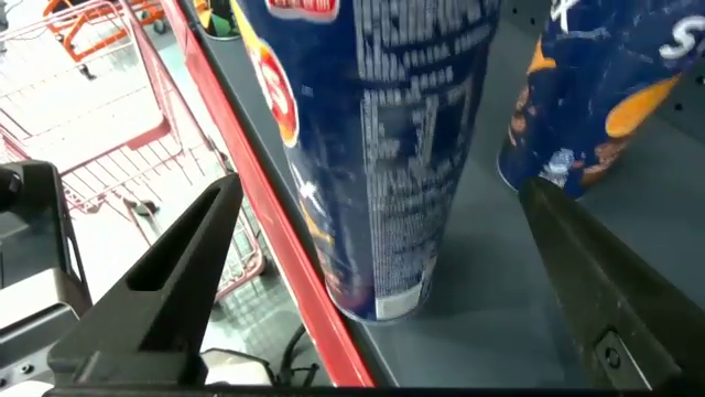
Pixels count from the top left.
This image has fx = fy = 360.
**Compared with the spot at pixel <297, 334>, is the spot at pixel <445, 366> farther from the camera? Return a boolean.**
false

**Report the point-to-point distance between the spot at pixel <219, 248> and the spot at pixel <282, 242>. (in mm)**
They're about 166 mm apart.

**From the viewpoint of this shot, is the spot at pixel <513, 18> under 500 mm away? Return a boolean.**
true

**The spot at pixel <85, 159> and the spot at pixel <193, 306>: which is further from the camera?**
It's the spot at pixel <85, 159>.

**Camera-to-spot at pixel <282, 242> range (mm)?**
The camera is 268 mm from the spot at pixel <282, 242>.

